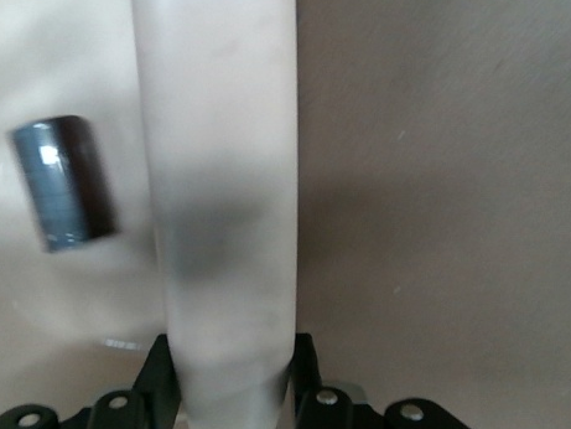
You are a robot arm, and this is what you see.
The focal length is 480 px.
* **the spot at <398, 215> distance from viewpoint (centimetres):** 17.1
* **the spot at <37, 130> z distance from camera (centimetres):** 16.8
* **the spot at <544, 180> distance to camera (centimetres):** 15.5
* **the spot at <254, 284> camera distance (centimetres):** 12.1
